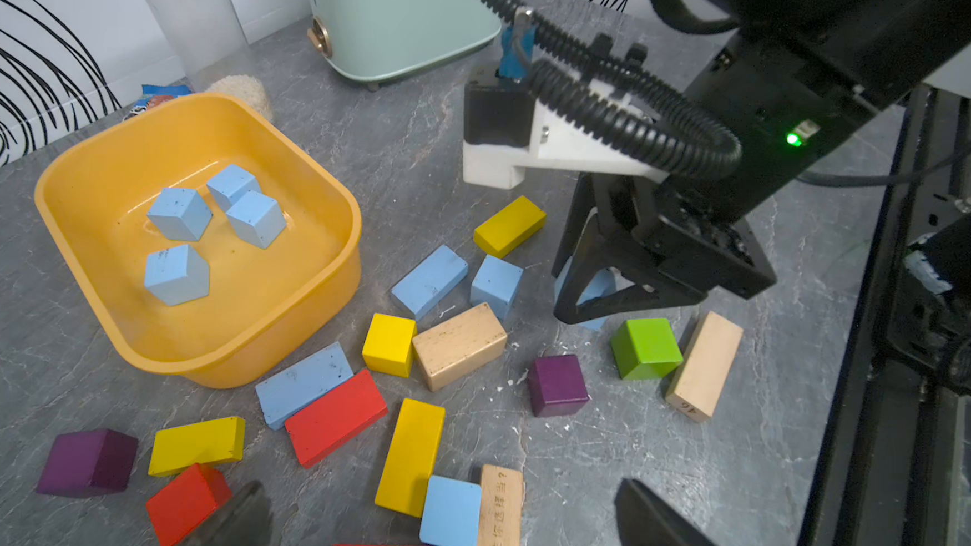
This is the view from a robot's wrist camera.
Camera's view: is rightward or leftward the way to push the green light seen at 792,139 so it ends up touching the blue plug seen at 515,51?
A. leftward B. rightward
A. leftward
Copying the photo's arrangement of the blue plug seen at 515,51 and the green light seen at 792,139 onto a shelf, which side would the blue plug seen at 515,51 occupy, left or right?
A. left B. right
A. left
